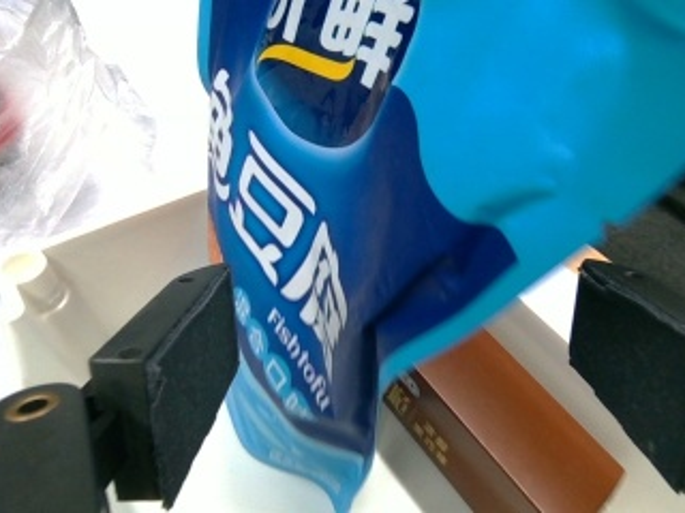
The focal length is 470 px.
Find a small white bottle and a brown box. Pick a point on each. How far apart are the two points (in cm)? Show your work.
Small white bottle: at (41, 281), depth ≈ 19.8 cm
Brown box: at (510, 426), depth ≈ 21.2 cm
Offset across the image ≈ 21.6 cm
Depth offset = 21.2 − 19.8 = 1.4 cm
Distance = √(offset across the image² + depth offset²) = √(21.6² + 1.4²) = 21.6 cm
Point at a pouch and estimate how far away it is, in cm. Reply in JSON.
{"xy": [362, 214], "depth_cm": 11.0}
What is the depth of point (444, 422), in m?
0.222
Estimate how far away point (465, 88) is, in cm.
7.9
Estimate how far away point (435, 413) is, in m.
0.225
